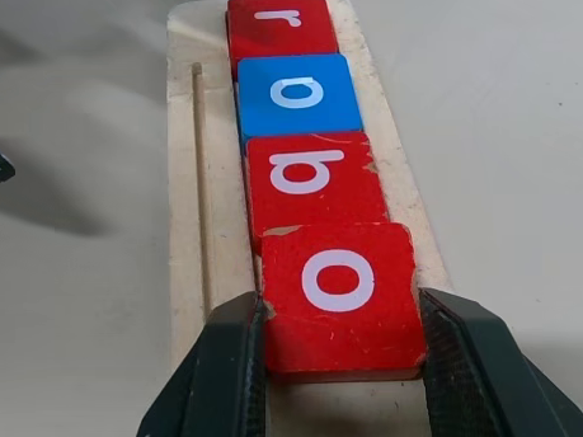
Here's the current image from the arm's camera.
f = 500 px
Input: Is it true that the blue block located at 291,95 is closer to the camera than the red block located at 344,322?
A: yes B: no
Output: B
Input: If the image is read out row by row starting from the top, is the red block located at 344,322 reached before the red tile located at 268,26?
A: no B: yes
Output: A
Input: Is it true that the red block located at 344,322 is closer to the camera than the red tile located at 268,26?
A: yes B: no
Output: A
